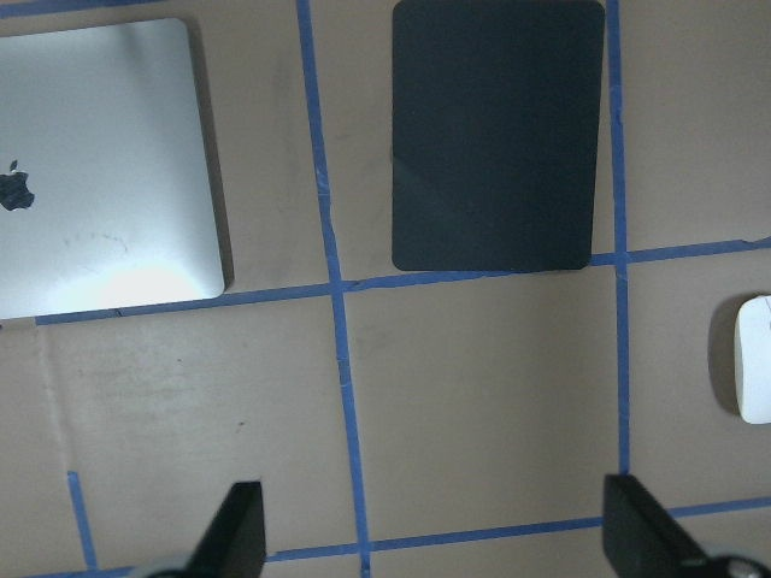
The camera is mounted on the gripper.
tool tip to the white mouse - 43.7 cm
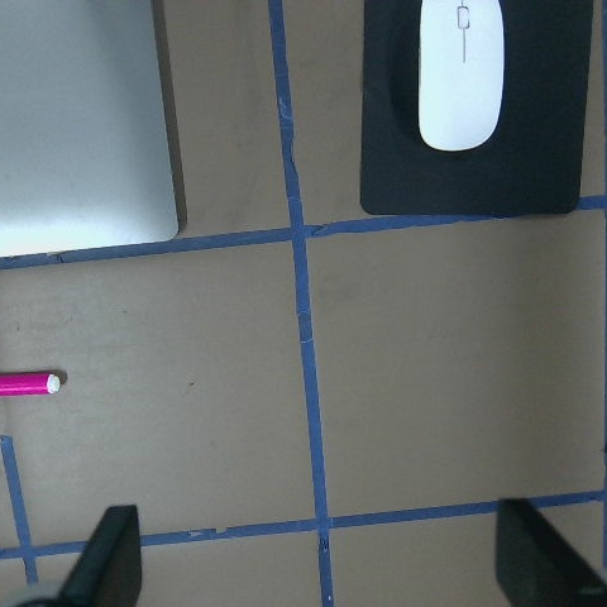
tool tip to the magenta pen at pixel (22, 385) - 35.3 cm
